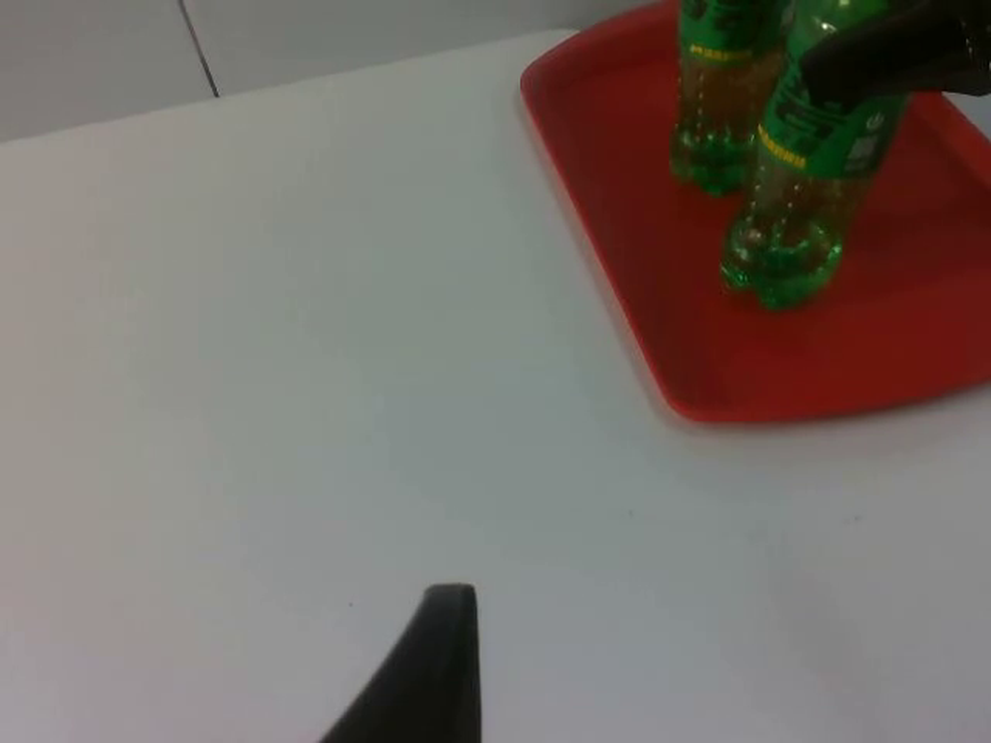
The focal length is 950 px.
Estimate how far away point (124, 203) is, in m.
0.657
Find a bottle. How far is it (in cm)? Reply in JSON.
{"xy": [821, 150], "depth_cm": 44.3}
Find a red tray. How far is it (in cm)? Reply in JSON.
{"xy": [895, 333], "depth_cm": 51.6}
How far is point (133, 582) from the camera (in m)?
0.466
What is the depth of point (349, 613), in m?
0.444
